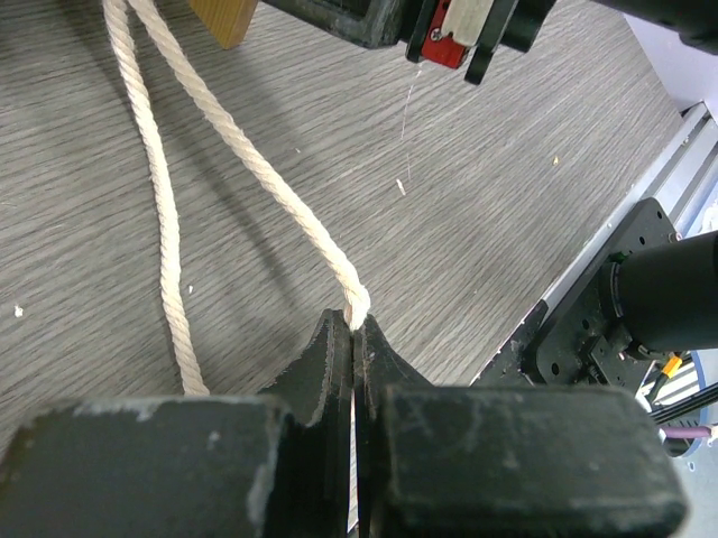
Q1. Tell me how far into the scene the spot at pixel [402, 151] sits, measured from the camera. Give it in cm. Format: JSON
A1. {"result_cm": 22.3}

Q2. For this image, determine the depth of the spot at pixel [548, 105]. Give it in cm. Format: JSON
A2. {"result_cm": 30.2}

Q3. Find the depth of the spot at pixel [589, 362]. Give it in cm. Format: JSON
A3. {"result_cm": 23.8}

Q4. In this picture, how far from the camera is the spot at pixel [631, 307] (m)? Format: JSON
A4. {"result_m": 0.250}

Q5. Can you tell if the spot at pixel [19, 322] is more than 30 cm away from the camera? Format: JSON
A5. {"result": false}

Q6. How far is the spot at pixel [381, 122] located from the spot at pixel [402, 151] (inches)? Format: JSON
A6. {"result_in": 0.7}

